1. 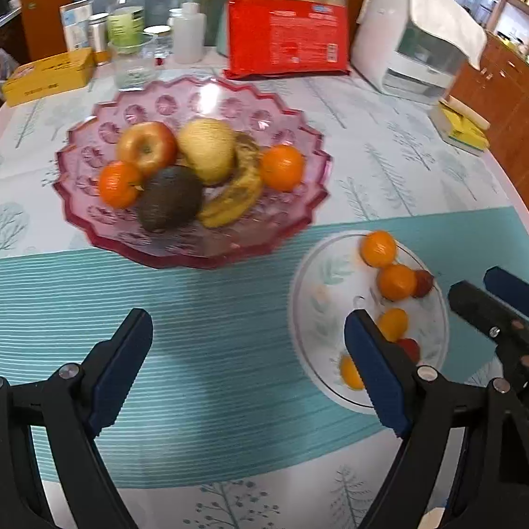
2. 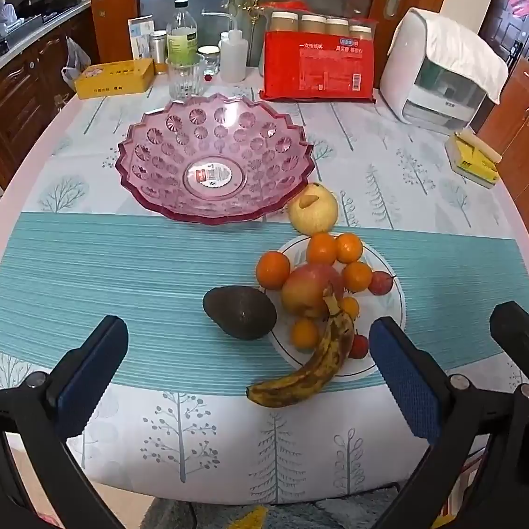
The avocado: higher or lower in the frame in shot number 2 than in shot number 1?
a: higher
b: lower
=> b
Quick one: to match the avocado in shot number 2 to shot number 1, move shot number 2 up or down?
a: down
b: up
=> b
